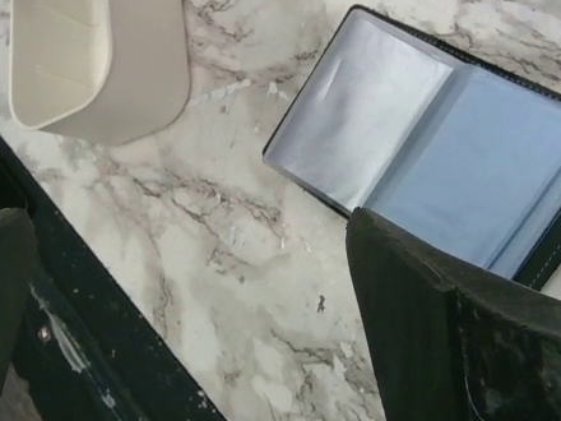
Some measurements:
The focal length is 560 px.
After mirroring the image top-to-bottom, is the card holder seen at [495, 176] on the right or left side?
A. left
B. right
B
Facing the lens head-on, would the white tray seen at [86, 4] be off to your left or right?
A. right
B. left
A
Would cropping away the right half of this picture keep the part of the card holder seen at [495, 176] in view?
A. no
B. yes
A
